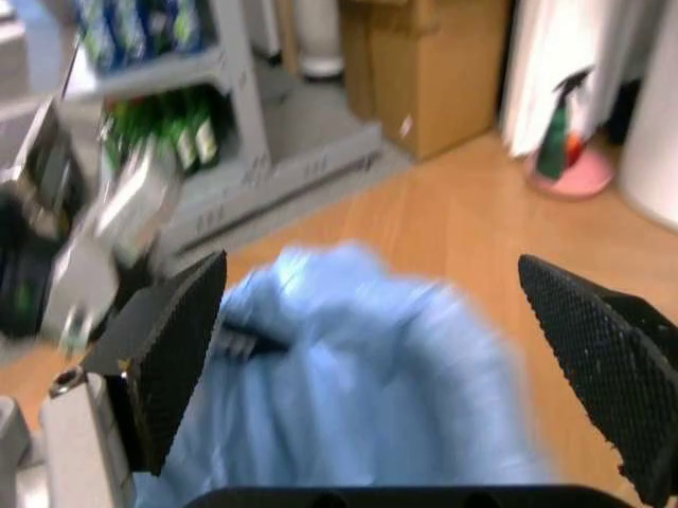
how far is it the spot at (x=448, y=197) to the spot at (x=204, y=303)
(Unit: centimeters) No need to be exact. 98 centimeters.
Say the depth of the spot at (x=283, y=143). (Unit: centimeters) No need to be exact. 133 centimeters.
The spot at (x=465, y=251) vs the spot at (x=575, y=308): is the first one nearer the camera? No.
If you measured straight from the spot at (x=283, y=143) to the spot at (x=465, y=251) with a ruler, what would you get, in centimeters? No need to be exact. 79 centimeters.
Can you measure the spot at (x=575, y=308) to the spot at (x=612, y=264), in centimeters? No need to be exact. 86 centimeters.
I'd like the distance from the camera to the spot at (x=612, y=264). (Unit: centimeters) No need to be exact. 76 centimeters.
At what distance from the camera does the spot at (x=79, y=78) appear, in centimeters? No need to be exact. 75 centimeters.
Work out how far the spot at (x=204, y=303) is from the camera's viewpoint. (Unit: centimeters) No need to be exact. 10 centimeters.
